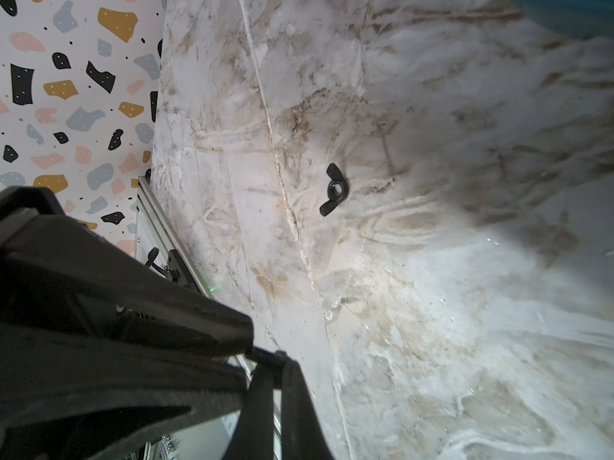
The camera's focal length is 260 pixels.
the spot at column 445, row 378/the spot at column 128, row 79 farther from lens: the spot at column 128, row 79
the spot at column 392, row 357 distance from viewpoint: 18 centimetres
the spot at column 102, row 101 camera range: 41 centimetres
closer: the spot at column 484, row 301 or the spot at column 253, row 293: the spot at column 484, row 301
